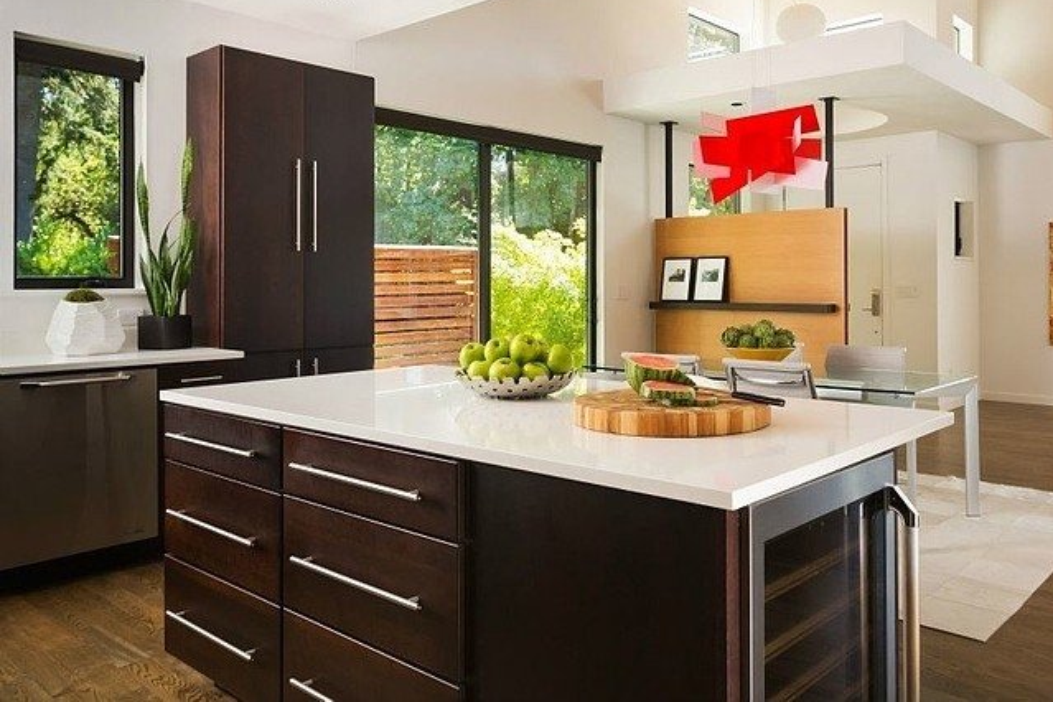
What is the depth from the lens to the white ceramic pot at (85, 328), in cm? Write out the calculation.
Opposite edges: (45, 334), (125, 334)
True span across the view: about 34.7 cm
Apparent span = 125 - 45 = 80 px
Focal length: about 900 px
Depth = focal length * true span / apparent span = 900 * 34.7 / 80 = 390.4 cm
